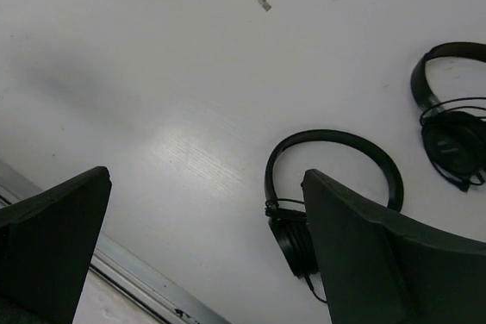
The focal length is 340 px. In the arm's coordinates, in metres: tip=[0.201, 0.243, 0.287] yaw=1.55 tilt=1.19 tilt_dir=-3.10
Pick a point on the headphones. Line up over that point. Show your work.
Headphones: pixel (452, 133)
Spot straight below the gripper: (251, 219)
Gap right in the picture ≈ 0.218 m
Gap up in the picture ≈ 0.083 m
Picture right, in the arm's axes = (cos(yaw), sin(yaw)) = (cos(1.55), sin(1.55)) = (0.021, 1.000)
Picture up, in the arm's axes = (-sin(yaw), cos(yaw)) = (-1.000, 0.021)
Move = gap right × picture right + gap up × picture up = 0.218 × (0.021, 1.000) + 0.083 × (-1.000, 0.021) = (-0.078, 0.220) m
Target = tip + move = (0.201, 0.243) + (-0.078, 0.220) = (0.123, 0.463) m
Distance to move = √((-0.078)² + 0.220²) = 0.233 m
Lined up to begin with (within 0.02 m)? 0.233 ≥ 0.02, so no
